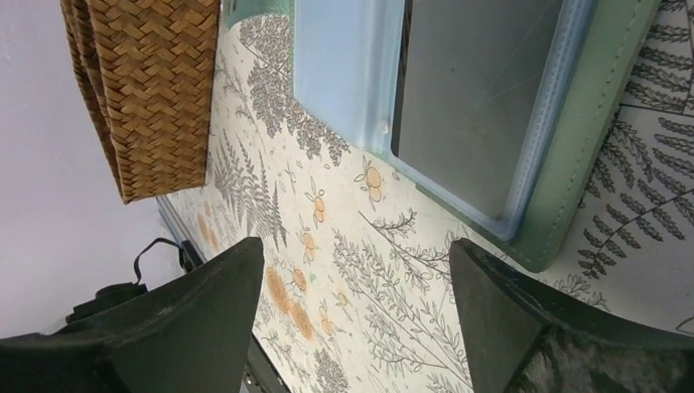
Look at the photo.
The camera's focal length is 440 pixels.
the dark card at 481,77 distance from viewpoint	122 millimetres.
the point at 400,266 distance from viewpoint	200 millimetres.
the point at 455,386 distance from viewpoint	189 millimetres.
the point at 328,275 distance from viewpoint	268 millimetres.
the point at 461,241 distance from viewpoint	136 millimetres.
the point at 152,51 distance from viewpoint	292 millimetres.
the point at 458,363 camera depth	182 millimetres.
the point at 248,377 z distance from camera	521 millimetres.
